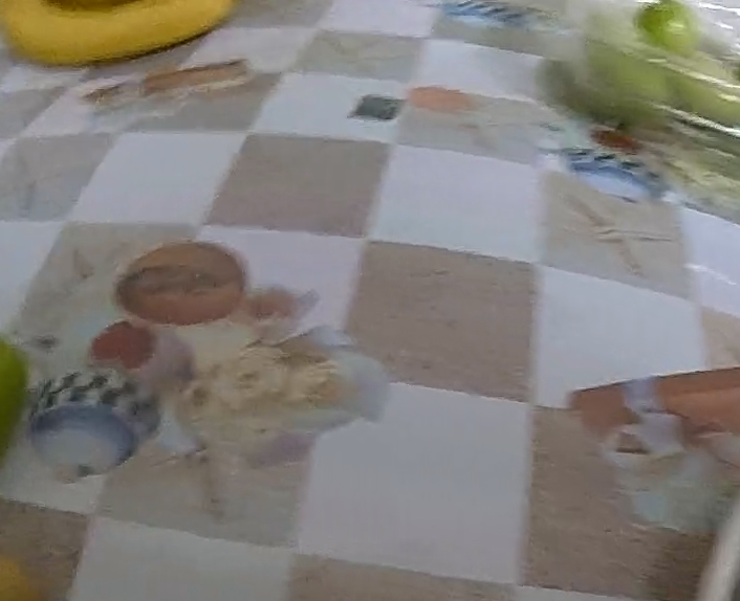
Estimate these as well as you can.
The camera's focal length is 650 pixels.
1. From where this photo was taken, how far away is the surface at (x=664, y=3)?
33.2 cm
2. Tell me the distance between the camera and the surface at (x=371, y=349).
21.9 cm
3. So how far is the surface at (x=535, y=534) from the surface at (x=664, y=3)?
32.3 cm
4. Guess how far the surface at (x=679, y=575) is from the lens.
16.8 cm
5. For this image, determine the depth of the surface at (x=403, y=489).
18.7 cm
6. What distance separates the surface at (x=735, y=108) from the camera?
26.8 cm
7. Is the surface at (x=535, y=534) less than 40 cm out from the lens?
Yes
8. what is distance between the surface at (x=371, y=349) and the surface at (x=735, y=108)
21.2 cm
